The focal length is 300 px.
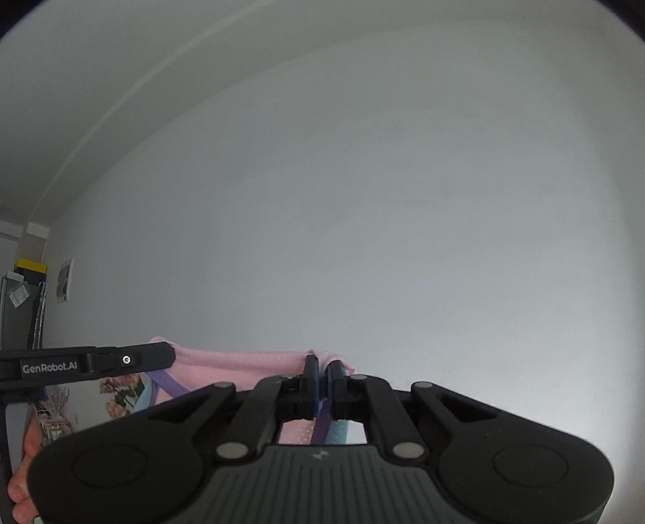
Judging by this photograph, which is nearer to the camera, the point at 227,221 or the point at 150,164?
the point at 227,221

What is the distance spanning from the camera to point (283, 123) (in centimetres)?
98.7

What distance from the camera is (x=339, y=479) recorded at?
0.049 metres

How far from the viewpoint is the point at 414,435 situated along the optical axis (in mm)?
62

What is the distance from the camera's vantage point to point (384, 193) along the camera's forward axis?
77.8cm

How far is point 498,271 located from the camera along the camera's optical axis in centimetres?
62.5

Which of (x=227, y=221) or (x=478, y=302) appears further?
(x=227, y=221)

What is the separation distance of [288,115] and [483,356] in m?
1.029

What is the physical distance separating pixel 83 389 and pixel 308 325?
1.685 meters

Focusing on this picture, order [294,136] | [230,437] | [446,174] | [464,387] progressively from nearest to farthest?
[230,437] < [464,387] < [446,174] < [294,136]

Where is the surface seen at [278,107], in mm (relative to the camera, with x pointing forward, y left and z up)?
(1019, 169, 740)

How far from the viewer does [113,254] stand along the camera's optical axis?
137.3cm

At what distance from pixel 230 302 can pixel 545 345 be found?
89.9 centimetres

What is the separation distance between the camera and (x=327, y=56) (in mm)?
975

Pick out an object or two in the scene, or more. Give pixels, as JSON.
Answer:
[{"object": "pink garment", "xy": [242, 363]}, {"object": "grey cabinet", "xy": [20, 310]}]

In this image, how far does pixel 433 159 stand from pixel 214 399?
0.844 meters

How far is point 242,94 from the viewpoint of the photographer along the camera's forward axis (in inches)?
45.05

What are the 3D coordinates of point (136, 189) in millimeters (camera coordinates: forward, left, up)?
(1383, 1032, 591)
